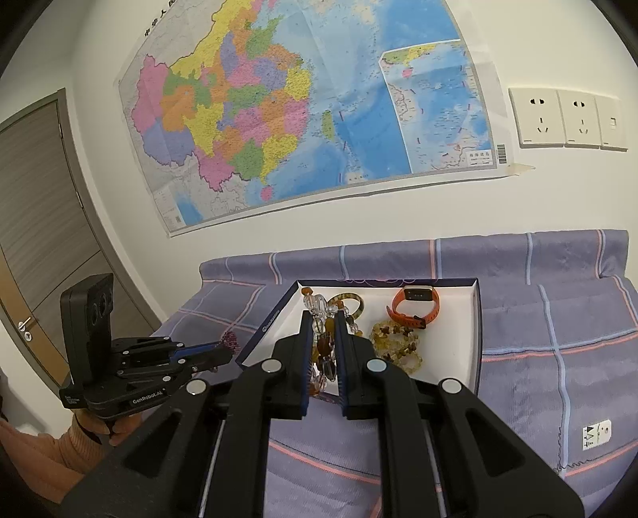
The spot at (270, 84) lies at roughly 33.4cm from the camera.
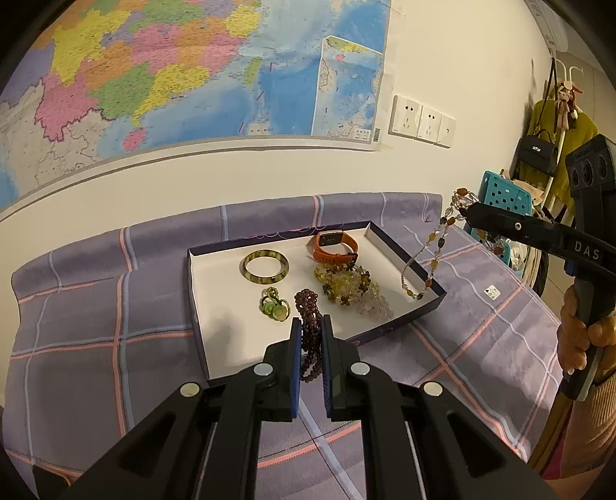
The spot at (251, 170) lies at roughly 34.7cm from the camera.
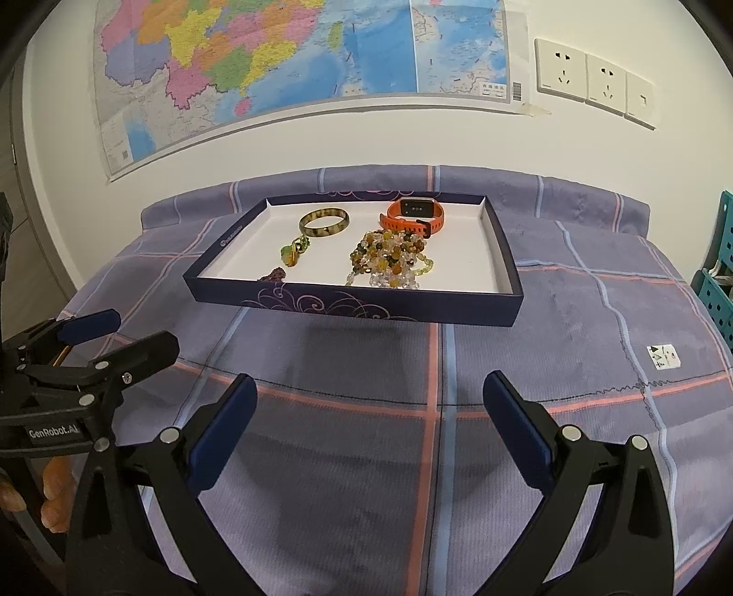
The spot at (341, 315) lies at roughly 21.8cm from the camera.
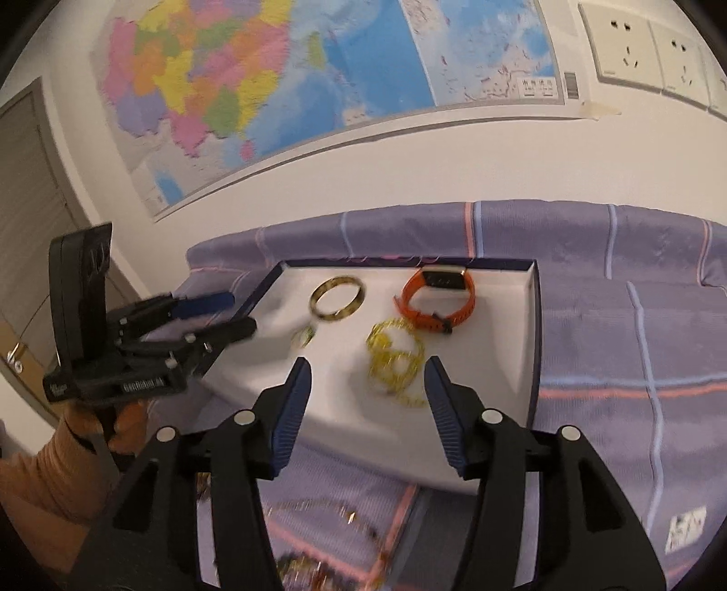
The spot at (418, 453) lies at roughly 15.9cm from the camera.
